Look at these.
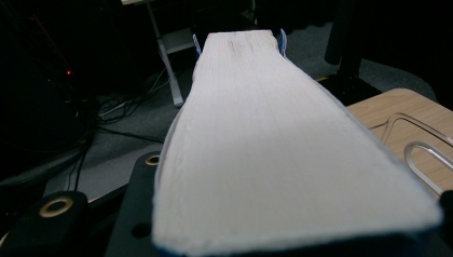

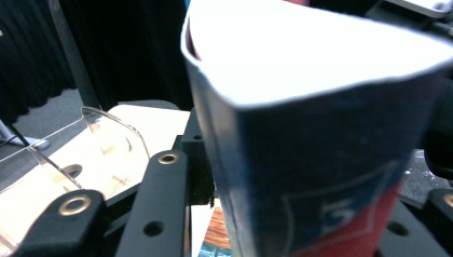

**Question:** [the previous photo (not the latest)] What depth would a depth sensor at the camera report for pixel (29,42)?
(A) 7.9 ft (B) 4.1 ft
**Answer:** B

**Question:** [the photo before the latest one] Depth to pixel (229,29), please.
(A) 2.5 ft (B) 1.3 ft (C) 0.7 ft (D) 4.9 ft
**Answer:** D

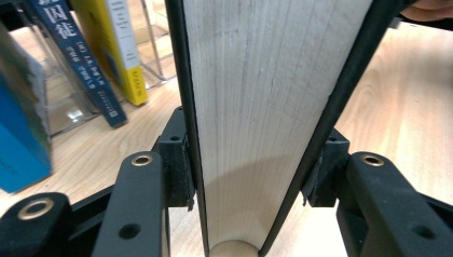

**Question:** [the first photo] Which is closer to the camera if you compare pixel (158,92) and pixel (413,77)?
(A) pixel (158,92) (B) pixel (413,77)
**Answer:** B

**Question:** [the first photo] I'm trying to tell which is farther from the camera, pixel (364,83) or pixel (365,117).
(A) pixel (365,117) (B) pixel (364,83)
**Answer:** B

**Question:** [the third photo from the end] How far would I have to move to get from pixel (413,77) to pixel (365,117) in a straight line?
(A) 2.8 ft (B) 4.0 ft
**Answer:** B

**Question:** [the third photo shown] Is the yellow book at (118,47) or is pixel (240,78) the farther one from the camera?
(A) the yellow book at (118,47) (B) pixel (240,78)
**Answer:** A

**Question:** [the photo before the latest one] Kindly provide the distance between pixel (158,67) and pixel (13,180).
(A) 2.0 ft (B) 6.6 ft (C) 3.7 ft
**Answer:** C

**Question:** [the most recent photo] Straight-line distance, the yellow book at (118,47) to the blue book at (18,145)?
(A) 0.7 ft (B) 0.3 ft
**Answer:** B

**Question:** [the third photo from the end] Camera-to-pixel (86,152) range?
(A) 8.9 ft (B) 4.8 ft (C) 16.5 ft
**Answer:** B

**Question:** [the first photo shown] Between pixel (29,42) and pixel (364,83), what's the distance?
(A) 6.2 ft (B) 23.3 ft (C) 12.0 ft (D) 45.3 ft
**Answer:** A

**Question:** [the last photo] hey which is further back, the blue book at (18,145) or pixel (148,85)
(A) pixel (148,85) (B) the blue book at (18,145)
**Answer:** A

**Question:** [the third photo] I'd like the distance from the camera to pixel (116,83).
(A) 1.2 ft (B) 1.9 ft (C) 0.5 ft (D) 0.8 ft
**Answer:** D

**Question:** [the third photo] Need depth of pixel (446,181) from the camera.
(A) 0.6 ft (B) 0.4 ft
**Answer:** A

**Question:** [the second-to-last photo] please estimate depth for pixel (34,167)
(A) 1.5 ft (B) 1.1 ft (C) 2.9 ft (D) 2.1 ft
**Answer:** B

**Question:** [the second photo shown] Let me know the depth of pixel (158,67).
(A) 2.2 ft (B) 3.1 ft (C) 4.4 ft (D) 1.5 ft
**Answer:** C

